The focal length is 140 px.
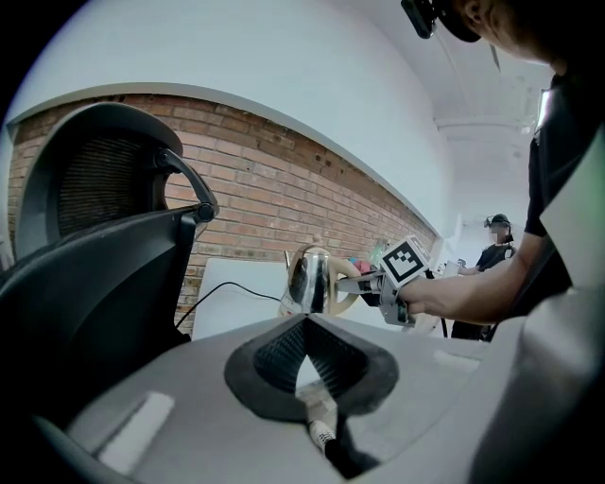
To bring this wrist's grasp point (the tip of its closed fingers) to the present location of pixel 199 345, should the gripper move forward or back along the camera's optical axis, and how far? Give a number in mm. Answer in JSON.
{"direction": "back", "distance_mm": 56}

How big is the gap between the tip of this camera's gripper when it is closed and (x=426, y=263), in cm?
20.6

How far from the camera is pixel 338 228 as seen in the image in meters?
0.970

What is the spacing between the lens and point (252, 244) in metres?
0.705

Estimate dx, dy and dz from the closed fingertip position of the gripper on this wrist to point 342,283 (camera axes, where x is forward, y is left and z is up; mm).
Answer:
(198, -75, -40)

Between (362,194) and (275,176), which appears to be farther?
(362,194)

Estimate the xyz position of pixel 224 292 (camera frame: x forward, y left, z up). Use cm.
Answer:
(40.5, 25.9, -16.2)

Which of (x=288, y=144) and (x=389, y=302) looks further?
(x=288, y=144)

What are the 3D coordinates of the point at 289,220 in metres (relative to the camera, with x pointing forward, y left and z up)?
(0.774, 0.089, 0.116)

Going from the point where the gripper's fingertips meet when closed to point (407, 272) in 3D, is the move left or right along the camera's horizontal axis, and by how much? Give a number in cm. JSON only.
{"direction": "right", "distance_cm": 16.2}

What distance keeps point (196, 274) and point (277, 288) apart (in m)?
0.434

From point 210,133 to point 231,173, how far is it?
21.0cm

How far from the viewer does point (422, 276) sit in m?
0.221

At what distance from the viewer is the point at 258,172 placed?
62.4cm

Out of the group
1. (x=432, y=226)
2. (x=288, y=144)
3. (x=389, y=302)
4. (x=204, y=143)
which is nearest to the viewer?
(x=389, y=302)

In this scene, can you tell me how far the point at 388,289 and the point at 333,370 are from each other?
8.09 inches

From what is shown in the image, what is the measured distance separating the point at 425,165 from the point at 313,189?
152.0 cm

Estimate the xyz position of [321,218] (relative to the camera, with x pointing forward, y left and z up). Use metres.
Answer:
(0.876, -0.100, 0.143)

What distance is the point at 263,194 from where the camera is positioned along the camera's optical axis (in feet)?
2.186

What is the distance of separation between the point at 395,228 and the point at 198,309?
1.695 meters

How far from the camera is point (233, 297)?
1.317 ft

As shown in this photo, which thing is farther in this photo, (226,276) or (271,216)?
(271,216)

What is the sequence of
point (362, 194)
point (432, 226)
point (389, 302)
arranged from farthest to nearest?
1. point (432, 226)
2. point (362, 194)
3. point (389, 302)

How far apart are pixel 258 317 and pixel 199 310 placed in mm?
159

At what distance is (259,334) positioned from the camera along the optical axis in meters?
0.073

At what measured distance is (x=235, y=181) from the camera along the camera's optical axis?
58.7cm

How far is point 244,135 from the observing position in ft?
1.774
